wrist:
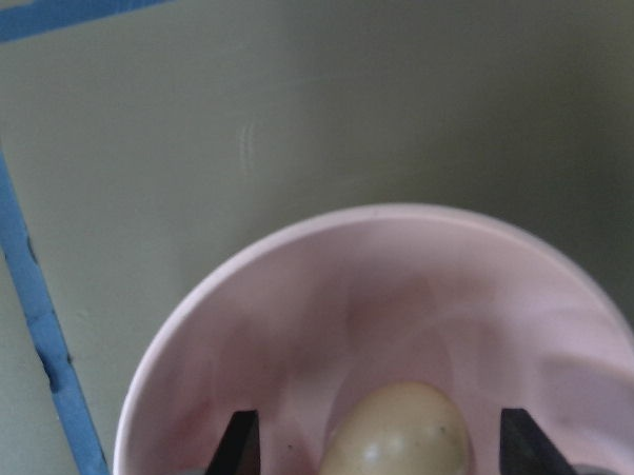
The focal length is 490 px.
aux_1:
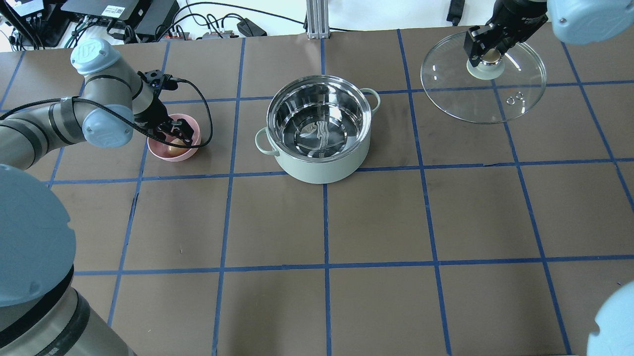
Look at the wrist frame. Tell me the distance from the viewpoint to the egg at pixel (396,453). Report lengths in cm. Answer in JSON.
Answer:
{"answer_cm": 14.3}
